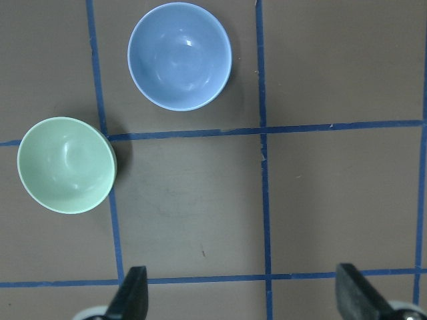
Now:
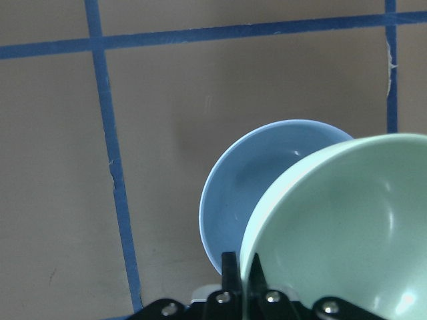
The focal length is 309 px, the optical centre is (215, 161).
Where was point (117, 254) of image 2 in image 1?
[92, 96]
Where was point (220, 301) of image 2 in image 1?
on the gripper
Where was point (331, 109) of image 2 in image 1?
[220, 12]
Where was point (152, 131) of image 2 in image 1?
[114, 21]
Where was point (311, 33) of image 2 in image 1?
out of view
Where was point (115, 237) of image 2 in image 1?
[92, 85]
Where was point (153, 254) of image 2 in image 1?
[113, 98]
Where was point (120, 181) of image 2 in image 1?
[95, 50]
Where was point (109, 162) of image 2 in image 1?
[89, 38]
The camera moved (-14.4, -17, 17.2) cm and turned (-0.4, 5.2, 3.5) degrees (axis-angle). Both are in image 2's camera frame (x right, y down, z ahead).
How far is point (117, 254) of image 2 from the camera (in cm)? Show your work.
Same point in image 1: (92, 96)
Lens distortion: small
Without the rotation = (92, 96) rotated by (0.4, -5.2, -3.5) degrees = (54, 100)
Shift in y = 100 − 254 = -154 px
Pixels from centre = 100 − 161 = -61 px
Depth = (focal length × move down − pixels from centre × move ahead) / shift = (309 × (-17) − (-61) × 17.2) / (-154) = (-5253 − (-1049.2)) / (-154) = -4203.8 / (-154) = 27.3 cm
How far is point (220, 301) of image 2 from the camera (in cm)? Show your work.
Same point in image 1: it moves with the camera, so can't triangulate
Depth by eye ≈ 11.1 cm
